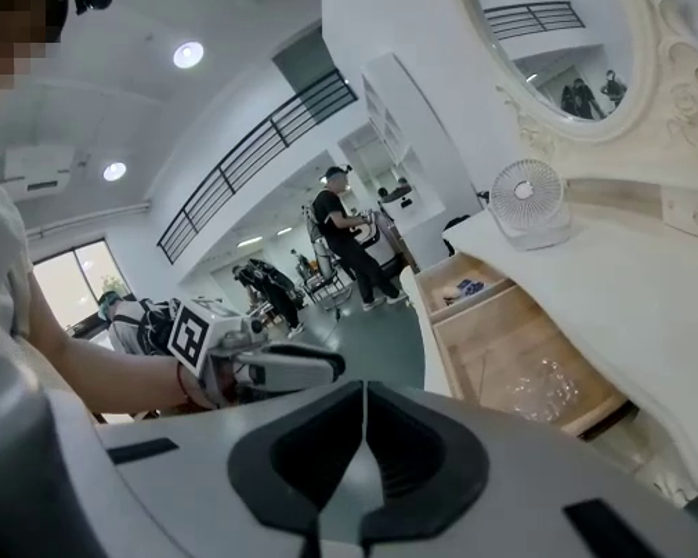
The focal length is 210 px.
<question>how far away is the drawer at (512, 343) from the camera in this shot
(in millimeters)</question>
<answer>It's about 350 mm away.</answer>
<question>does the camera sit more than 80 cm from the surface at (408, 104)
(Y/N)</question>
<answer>Y</answer>
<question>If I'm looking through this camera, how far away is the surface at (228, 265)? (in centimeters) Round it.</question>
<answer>Roughly 526 cm from the viewpoint.</answer>
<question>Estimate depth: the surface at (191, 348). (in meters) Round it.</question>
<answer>The surface at (191, 348) sits about 0.19 m away.</answer>
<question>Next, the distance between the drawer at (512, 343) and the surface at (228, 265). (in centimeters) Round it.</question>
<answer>About 609 cm, straight-line.</answer>
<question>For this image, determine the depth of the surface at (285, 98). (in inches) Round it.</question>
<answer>I'd say 134 in.</answer>
